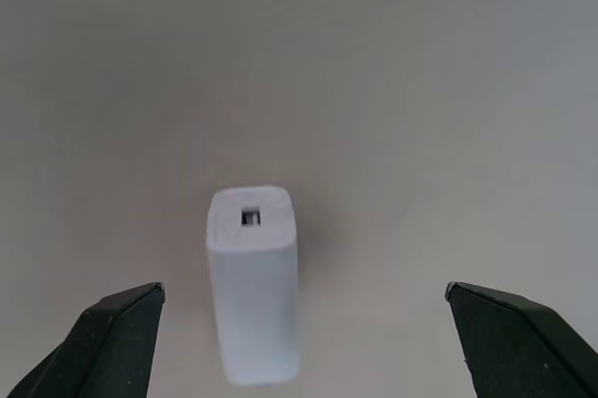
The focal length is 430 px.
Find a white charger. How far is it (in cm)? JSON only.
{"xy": [250, 227], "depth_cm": 11.3}
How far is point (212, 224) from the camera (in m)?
0.11
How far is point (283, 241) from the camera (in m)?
0.11
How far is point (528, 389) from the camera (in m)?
0.07
